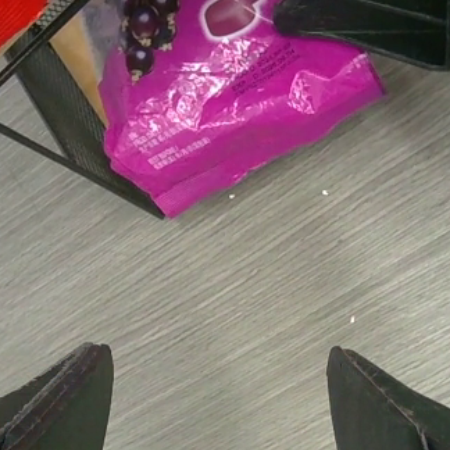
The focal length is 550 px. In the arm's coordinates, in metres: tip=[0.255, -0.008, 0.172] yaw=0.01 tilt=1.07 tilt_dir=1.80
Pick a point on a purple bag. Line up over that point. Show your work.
Purple bag: at (231, 95)
Spot straight below the gripper: (326, 362)
Offset right in the image ≈ -0.026 m
Offset up in the image ≈ 0.120 m
Image right, in the arm's axes = (cos(yaw), sin(yaw)) = (cos(0.01), sin(0.01)) = (1.000, 0.010)
Image up, in the arm's axes = (-sin(yaw), cos(yaw)) = (-0.010, 1.000)
Move = offset right * image right + offset up * image up = -0.026 * (1.000, 0.010) + 0.120 * (-0.010, 1.000) = (-0.027, 0.120) m
Goal = tip + move = (0.255, -0.008) + (-0.027, 0.120) = (0.228, 0.112) m
Length of the move = sqrt((-0.027)^2 + 0.120^2) = 0.123 m
Lined up before moving (within 0.02 m)? 0.123 >= 0.02, so no
